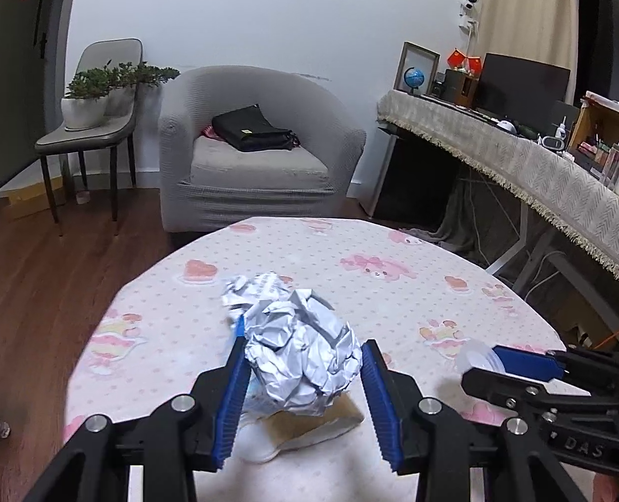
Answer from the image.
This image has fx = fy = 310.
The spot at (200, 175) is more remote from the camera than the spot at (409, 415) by 0.85 metres.
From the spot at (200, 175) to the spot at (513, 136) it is 1.03 metres.
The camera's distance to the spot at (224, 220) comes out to 1.04 metres.
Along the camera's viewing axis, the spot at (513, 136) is 0.79 metres out.
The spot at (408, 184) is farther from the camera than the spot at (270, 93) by 0.26 metres.
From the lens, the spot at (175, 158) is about 0.86 metres away.
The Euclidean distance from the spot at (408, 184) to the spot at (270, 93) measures 0.84 metres.
